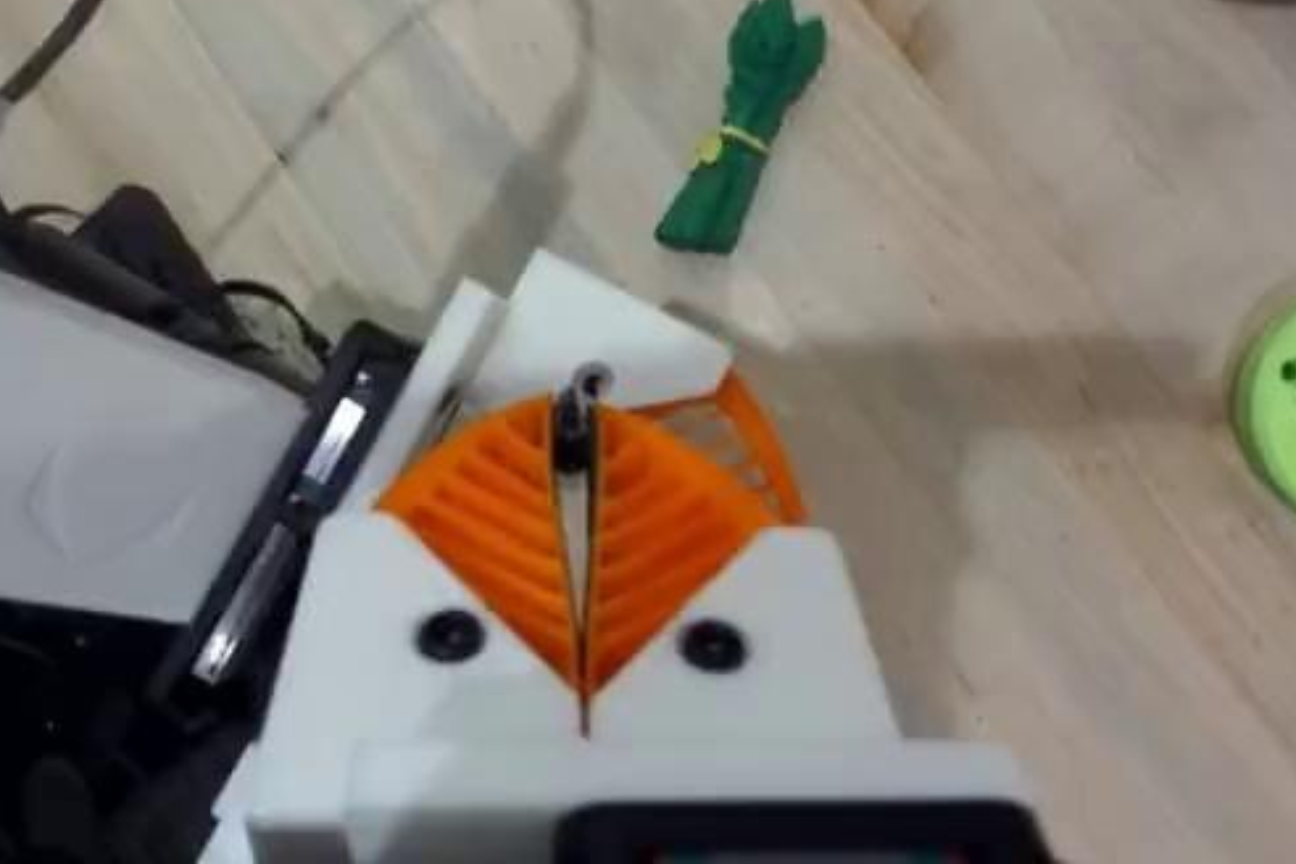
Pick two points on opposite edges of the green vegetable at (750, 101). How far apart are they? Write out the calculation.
Actual span ≈ 9.6 cm
Edges: (680, 250), (794, 10)
Span in pixels = √((794 − 680)² + (250 − 10)²) = 266 px
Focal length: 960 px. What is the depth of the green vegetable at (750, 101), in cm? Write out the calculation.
Depth = focal length × actual span ÷ span in pixels = 960 × 9.6 ÷ 266 = 34.6 cm
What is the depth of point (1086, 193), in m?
0.35
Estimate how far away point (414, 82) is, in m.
0.41
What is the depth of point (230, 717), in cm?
22.6
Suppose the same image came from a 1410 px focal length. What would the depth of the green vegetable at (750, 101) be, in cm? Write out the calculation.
Depth = focal length × actual span ÷ span in pixels = 1410 × 9.6 ÷ 266 = 50.9 cm
